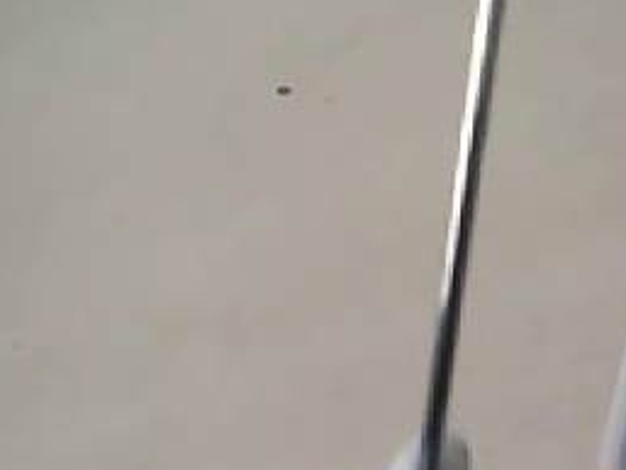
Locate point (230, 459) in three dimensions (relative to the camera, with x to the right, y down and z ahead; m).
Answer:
(-0.032, 0.086, 0.463)

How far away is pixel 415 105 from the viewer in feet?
1.551

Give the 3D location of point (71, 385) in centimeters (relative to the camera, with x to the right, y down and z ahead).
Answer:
(-10.9, 6.9, 55.8)

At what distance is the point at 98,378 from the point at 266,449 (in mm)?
124

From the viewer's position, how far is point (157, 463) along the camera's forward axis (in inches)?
19.44

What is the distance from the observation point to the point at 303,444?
0.440m

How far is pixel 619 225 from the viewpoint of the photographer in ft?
1.246

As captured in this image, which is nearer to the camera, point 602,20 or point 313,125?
point 602,20

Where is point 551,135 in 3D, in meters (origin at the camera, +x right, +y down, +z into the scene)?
(0.084, -0.035, 0.416)

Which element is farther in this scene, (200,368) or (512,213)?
(200,368)

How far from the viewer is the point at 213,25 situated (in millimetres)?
601

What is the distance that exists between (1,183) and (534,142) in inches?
14.43

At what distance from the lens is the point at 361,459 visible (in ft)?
1.367

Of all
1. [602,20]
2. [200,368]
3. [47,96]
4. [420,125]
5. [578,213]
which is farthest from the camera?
[47,96]

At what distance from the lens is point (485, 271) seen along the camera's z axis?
1.350ft

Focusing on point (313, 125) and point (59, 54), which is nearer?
point (313, 125)

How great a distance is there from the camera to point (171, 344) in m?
0.518

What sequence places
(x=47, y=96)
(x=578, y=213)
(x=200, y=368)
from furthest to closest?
(x=47, y=96) > (x=200, y=368) > (x=578, y=213)

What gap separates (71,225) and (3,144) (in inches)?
4.52

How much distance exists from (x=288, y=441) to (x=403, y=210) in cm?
9.7

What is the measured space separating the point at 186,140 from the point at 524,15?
19.2cm

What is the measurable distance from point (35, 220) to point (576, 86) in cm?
33.0

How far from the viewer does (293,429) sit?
0.446 metres
